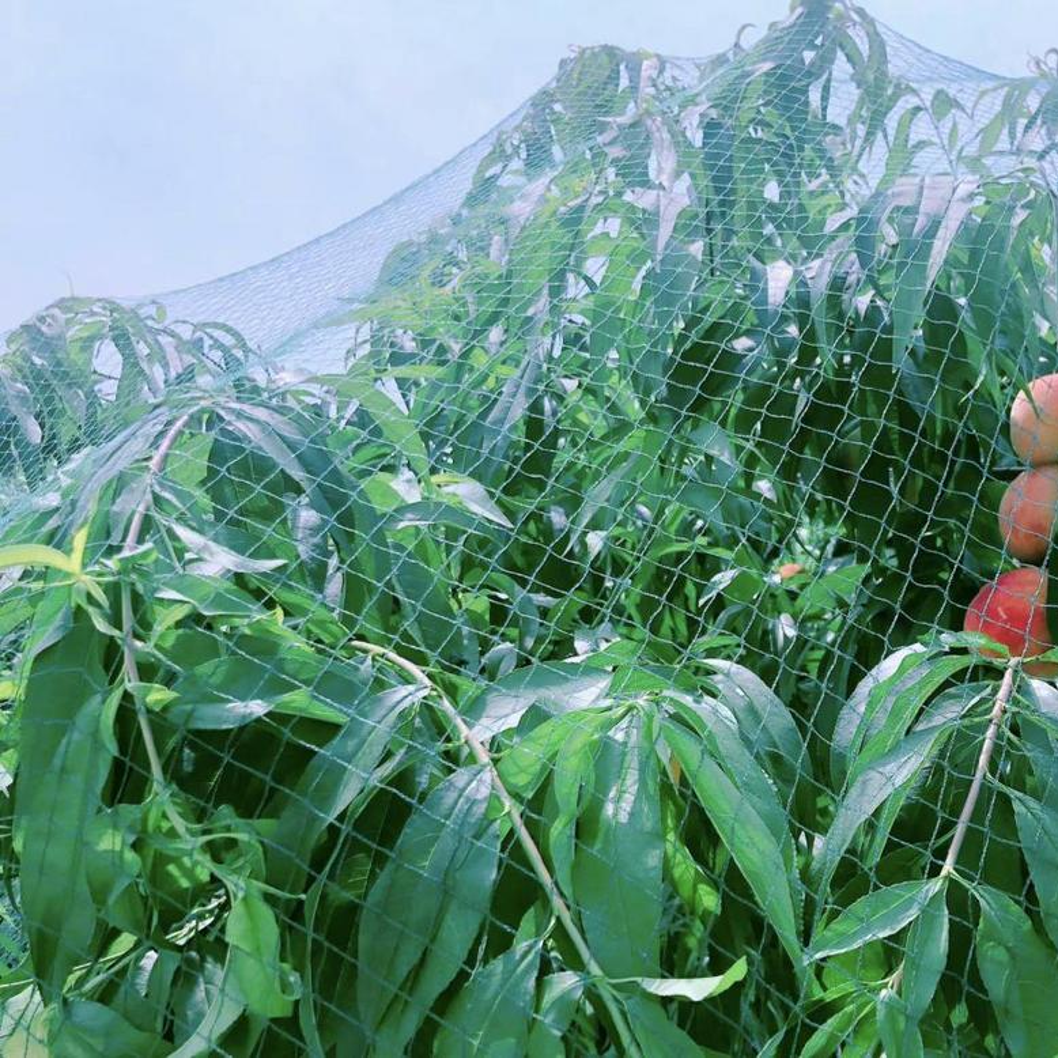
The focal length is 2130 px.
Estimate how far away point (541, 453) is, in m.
1.266
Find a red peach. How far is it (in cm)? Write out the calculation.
Location: (1015, 616)
Endpoints: (996, 578), (1045, 676)
Size in the image = √((1045 - 996)² + (676 - 578)²) = 110 px
Physical size ≈ 5.8 cm
Distance = focal length · physical size / size in the image = 2130 · 5.8 / 110 = 112.3 cm
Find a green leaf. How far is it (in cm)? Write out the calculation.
Location: (59, 801)
Endpoints: (50, 1001), (68, 613)
Size in the image = √((68 - 50)² + (1001 - 613)²) = 388 px
Physical size ≈ 17.4 cm
Distance = focal length · physical size / size in the image = 2130 · 17.4 / 388 = 95.5 cm
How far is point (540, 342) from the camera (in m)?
1.248
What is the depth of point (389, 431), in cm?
119.1
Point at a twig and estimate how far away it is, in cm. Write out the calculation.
Location: (973, 789)
Endpoints: (896, 989), (1020, 660)
Size in the image = √((1020 - 896)² + (989 - 660)²) = 352 px
Physical size ≈ 16.4 cm
Distance = focal length · physical size / size in the image = 2130 · 16.4 / 352 = 99.2 cm
